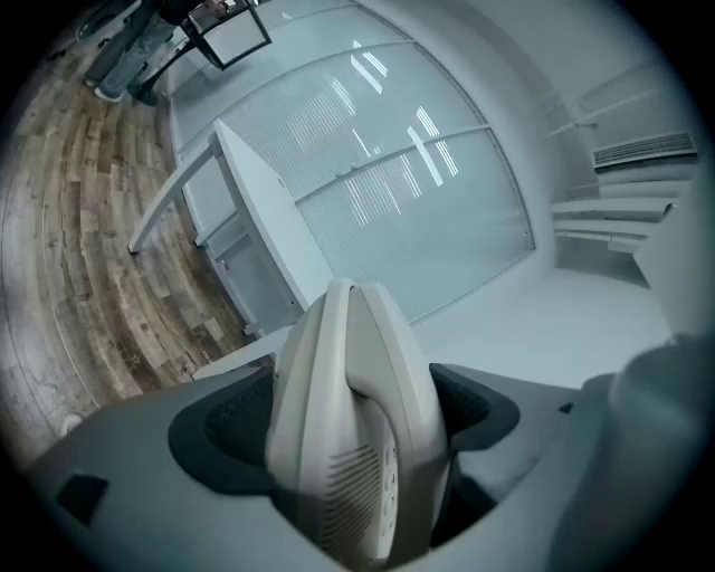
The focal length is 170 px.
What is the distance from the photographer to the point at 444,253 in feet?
3.63

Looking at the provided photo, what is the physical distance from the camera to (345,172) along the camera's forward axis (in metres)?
0.95

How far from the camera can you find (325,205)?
3.331 feet

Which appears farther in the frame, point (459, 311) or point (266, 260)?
point (459, 311)

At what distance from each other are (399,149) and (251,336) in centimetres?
170.3

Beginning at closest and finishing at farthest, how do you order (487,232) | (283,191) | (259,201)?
(259,201), (283,191), (487,232)

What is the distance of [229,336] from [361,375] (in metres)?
1.24

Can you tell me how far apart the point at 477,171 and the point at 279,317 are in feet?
6.10

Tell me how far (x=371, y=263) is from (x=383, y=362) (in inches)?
41.20

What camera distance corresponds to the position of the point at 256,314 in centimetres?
114.1

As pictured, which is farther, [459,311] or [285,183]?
[459,311]

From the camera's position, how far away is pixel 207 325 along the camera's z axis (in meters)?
0.80

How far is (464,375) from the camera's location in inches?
2.75

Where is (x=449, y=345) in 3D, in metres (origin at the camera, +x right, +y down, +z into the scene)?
(0.579, 0.385, 0.963)

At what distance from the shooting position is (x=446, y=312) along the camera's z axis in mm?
1164

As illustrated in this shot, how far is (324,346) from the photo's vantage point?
3.38 inches

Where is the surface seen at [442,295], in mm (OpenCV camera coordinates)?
(626, 75, 1172)
